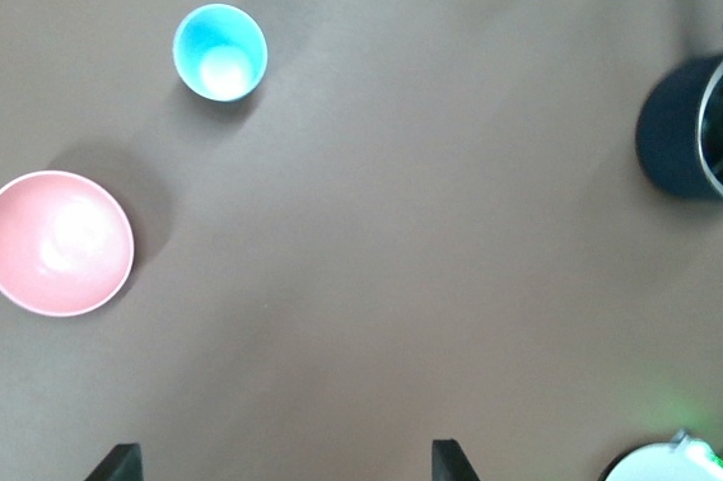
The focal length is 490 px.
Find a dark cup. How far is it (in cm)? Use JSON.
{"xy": [684, 131], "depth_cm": 48.8}
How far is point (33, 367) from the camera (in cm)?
52.2
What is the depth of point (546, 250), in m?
0.565
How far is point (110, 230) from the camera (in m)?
0.490
